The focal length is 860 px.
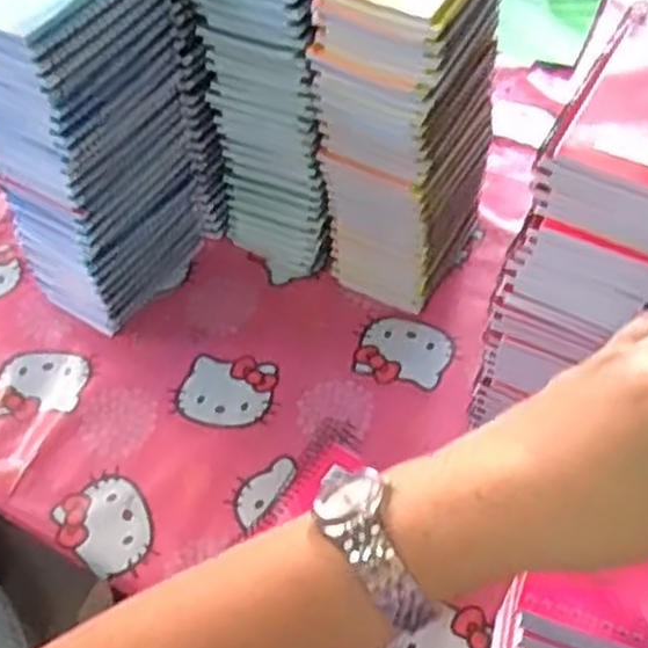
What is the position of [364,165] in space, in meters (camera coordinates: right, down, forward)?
(0.031, -0.120, 0.673)

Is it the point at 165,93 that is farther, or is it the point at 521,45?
the point at 521,45

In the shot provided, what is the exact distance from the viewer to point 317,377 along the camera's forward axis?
72.8cm

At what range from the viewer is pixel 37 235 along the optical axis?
0.722 meters

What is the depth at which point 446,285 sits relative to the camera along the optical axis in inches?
31.11

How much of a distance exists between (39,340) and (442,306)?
0.359 metres

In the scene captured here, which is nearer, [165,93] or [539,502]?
[539,502]

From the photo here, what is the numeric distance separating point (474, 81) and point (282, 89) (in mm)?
145

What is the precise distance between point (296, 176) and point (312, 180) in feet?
0.049

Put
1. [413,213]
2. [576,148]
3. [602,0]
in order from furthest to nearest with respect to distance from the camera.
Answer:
[602,0] > [413,213] > [576,148]

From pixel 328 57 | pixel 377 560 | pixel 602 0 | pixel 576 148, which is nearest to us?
pixel 377 560

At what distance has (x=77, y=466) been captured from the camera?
67.1 centimetres

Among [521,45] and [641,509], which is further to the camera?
[521,45]

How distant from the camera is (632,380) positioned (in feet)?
0.982

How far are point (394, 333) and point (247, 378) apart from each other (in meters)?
0.134

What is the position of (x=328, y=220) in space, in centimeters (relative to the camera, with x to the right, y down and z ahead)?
(0.4, -8.8, 75.4)

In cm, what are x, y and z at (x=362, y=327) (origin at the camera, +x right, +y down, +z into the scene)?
(3.3, 0.4, 75.9)

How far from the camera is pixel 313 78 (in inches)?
25.01

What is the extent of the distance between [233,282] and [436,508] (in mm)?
533

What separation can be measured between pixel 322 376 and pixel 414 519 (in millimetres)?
445

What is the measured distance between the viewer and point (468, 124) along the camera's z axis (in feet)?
2.283

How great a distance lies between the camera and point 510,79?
3.128ft

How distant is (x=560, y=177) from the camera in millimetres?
475
